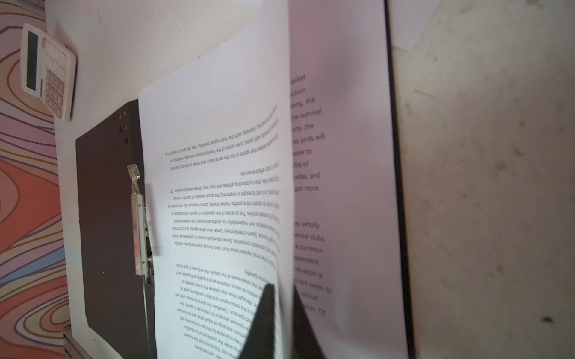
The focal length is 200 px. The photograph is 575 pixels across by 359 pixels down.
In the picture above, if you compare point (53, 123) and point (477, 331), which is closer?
point (477, 331)

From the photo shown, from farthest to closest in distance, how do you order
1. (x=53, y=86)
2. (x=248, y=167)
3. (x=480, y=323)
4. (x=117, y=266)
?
(x=53, y=86), (x=117, y=266), (x=248, y=167), (x=480, y=323)

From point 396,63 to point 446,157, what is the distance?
1.73 inches

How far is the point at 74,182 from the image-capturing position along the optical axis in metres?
0.380

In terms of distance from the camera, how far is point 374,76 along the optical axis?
95 millimetres

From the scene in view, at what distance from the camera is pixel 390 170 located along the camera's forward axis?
93mm

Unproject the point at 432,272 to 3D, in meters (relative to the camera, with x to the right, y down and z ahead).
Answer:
(0.067, 0.038, 0.086)

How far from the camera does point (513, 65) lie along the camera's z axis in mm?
71

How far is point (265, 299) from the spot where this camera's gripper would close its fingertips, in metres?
0.015

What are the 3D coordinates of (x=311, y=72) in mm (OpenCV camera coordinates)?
(19, -55, 111)

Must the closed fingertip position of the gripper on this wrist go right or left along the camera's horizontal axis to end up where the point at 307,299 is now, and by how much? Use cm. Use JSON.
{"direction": "right", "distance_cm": 1.9}

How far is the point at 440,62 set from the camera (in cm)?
8.2

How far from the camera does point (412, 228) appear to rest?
90mm

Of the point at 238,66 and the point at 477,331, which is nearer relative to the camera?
the point at 477,331

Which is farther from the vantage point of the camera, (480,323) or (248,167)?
(248,167)

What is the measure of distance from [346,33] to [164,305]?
0.857 feet

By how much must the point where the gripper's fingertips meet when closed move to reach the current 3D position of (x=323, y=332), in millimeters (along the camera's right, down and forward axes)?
(28, 31, 19)

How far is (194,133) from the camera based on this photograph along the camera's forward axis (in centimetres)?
16.8

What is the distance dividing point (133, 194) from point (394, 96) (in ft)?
0.793

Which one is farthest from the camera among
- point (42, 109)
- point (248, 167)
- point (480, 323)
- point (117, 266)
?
point (42, 109)

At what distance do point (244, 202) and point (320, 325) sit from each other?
8.3 cm

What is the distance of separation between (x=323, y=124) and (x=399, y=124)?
0.036 m

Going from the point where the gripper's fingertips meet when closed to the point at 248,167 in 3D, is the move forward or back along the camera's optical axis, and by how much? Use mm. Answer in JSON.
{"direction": "forward", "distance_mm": 43}

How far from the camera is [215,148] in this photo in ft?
0.506

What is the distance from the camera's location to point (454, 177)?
81mm

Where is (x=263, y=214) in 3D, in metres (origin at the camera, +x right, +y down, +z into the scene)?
(-0.009, 0.021, 0.132)

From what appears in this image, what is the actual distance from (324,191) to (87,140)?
0.399 m
